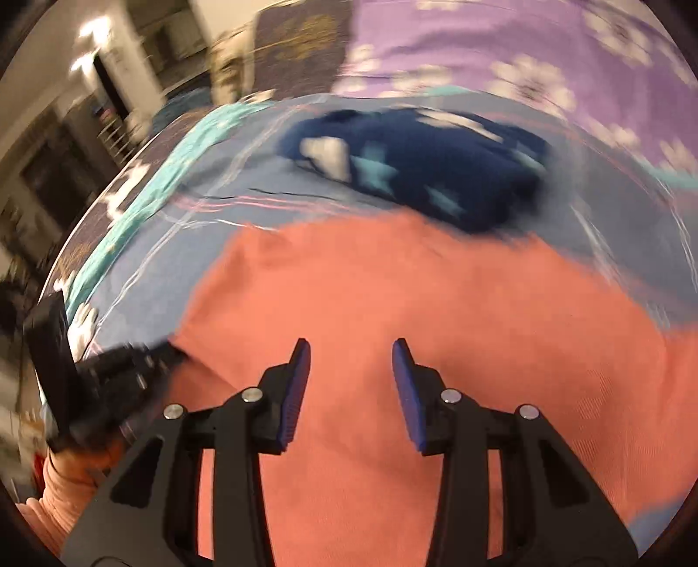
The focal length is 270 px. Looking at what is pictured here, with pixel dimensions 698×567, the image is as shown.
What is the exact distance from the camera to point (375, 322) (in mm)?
187

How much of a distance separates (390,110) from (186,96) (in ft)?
3.566

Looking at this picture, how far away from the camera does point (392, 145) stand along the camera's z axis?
0.247 metres

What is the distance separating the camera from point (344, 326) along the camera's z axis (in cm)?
19.2

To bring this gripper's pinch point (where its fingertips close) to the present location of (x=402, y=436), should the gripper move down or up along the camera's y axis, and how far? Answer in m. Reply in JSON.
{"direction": "down", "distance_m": 0.060}

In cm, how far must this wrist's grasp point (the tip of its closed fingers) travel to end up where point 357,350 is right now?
5.1

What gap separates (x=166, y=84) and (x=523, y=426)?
3766mm

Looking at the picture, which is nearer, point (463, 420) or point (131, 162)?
point (463, 420)

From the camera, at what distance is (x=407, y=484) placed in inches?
4.74

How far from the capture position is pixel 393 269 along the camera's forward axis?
8.22 inches

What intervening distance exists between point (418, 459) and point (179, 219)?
521 millimetres

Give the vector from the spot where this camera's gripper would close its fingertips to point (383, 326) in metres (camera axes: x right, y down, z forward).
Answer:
(0.023, -0.002, 0.055)

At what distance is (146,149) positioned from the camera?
24.06 inches

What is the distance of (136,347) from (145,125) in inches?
123.51

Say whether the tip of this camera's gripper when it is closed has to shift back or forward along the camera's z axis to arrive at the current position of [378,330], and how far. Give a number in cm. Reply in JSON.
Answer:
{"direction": "forward", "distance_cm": 5.4}

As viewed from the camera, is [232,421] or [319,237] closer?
[232,421]

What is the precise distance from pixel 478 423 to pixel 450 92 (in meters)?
0.676

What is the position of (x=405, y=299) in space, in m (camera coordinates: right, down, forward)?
(0.040, 0.017, 0.191)

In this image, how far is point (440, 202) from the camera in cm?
22.3

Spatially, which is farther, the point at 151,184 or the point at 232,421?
the point at 151,184

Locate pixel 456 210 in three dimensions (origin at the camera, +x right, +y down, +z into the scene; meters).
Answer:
(0.092, -0.057, 0.215)

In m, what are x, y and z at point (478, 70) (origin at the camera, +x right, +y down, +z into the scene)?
(0.360, -0.575, 0.522)

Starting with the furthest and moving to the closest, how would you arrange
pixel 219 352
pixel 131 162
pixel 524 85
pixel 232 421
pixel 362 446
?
pixel 131 162
pixel 524 85
pixel 219 352
pixel 362 446
pixel 232 421

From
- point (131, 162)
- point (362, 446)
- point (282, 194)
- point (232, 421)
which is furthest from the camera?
point (131, 162)

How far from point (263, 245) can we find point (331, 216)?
0.078m

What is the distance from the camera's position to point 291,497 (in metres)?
0.125

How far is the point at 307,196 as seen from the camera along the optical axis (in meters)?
0.328
